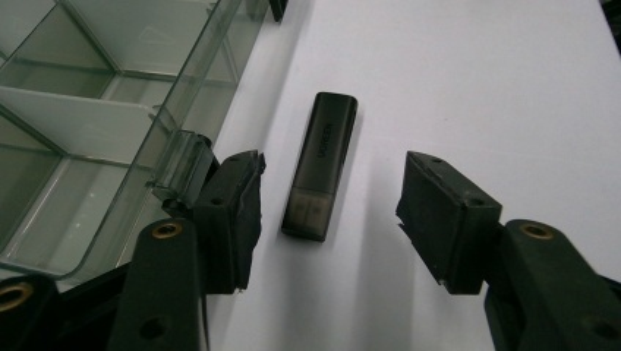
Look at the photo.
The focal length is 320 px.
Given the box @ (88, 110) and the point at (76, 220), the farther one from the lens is the point at (76, 220).
